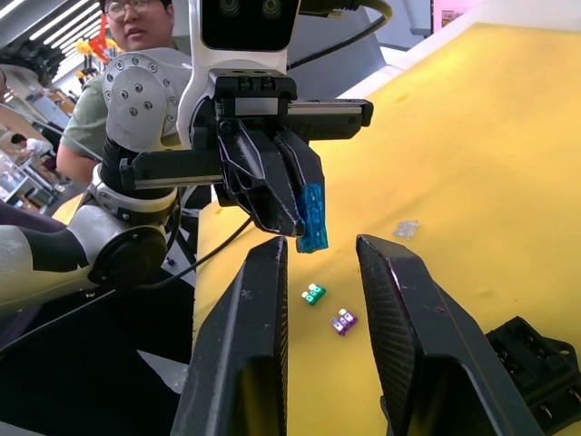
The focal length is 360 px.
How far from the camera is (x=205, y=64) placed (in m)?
0.172

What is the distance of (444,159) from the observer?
37.8cm

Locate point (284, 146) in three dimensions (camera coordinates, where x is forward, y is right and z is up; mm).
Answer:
(142, -2, 28)

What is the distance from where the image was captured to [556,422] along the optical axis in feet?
0.573

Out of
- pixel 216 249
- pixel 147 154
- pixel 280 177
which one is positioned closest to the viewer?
pixel 280 177

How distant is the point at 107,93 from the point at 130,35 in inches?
30.45

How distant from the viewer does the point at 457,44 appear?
59.8 centimetres

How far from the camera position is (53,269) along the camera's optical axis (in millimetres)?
263

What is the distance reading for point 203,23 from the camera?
0.156m

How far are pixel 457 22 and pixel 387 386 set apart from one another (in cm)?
78.1

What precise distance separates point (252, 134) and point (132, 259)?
19.8 centimetres

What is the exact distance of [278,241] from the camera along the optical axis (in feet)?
0.289

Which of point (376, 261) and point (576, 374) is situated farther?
point (576, 374)

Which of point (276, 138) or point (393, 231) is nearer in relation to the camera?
point (276, 138)

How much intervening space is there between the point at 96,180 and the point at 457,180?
326 mm

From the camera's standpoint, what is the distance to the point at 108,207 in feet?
0.947

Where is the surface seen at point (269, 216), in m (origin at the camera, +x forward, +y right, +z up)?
(0.123, -0.007, 0.000)

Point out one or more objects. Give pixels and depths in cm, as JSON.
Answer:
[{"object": "blue fuse", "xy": [311, 218], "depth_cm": 11.0}]
